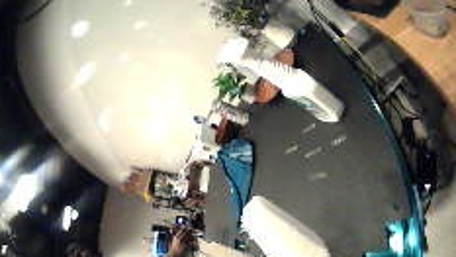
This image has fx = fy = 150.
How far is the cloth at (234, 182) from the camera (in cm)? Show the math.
Physical span ~ 34.4 cm
Opposite edges: (234, 140), (234, 214)
Span in pixels = 214 - 140 = 74 px
Distance = focal length * physical span / span in pixels = 150 * 34.4 / 74 = 69.7 cm
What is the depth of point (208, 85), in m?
0.981
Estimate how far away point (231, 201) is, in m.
0.695
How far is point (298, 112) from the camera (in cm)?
44.4
